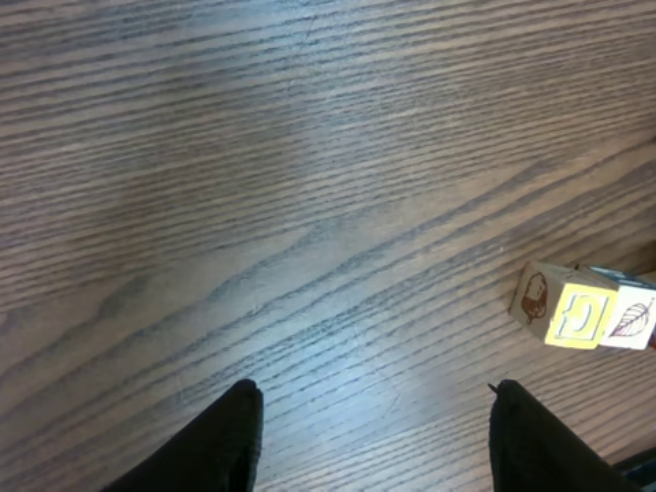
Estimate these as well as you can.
Please give distance of the spot at pixel <4, 37> from the spot at pixel <305, 397>.
a: 257 millimetres
b: 177 millimetres
c: 122 millimetres
-> b
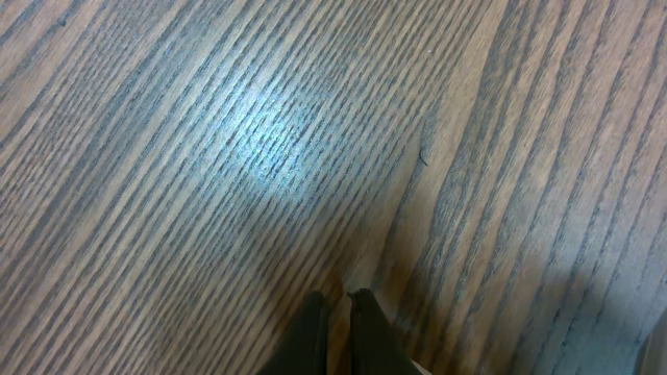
Please give distance of the spot at pixel <386, 328> from the spot at pixel <378, 108>.
a: 71 millimetres
b: 34 millimetres
c: 16 millimetres
d: 149 millimetres
-> a
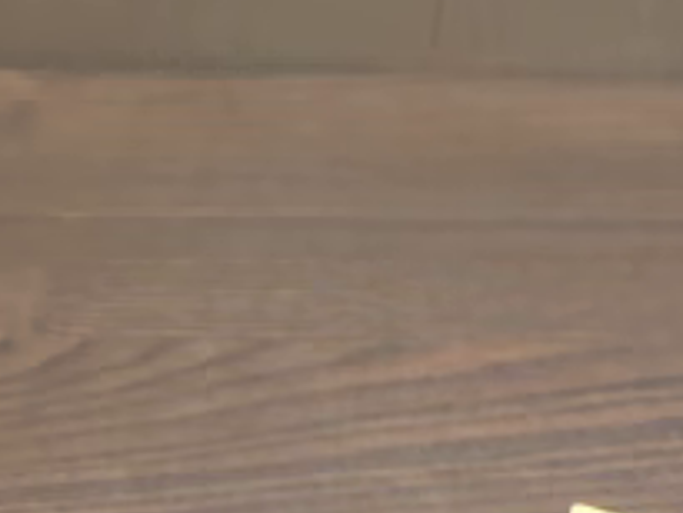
Please give distance of the spot at pixel <591, 228> from the spot at pixel <321, 281>.
a: 132 millimetres
b: 78 millimetres
-> a
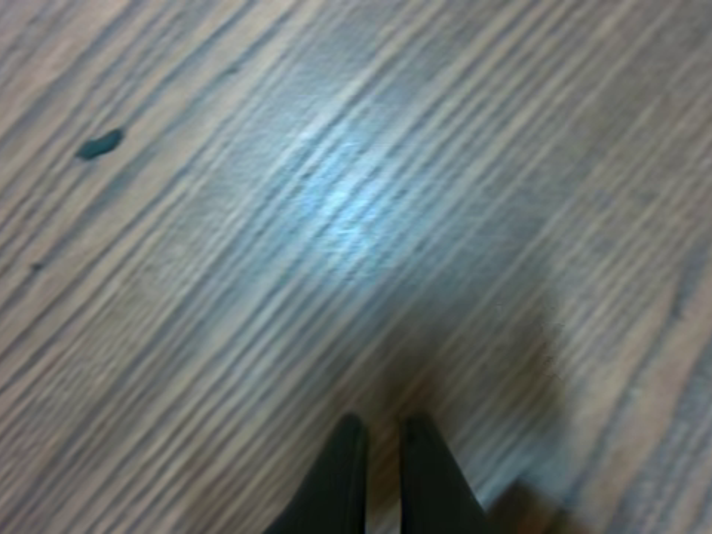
Please give distance of the spot at pixel <341, 174> from the spot at pixel <361, 110>. (Unit: millimetres) Roughly is fine.
-> 17 millimetres
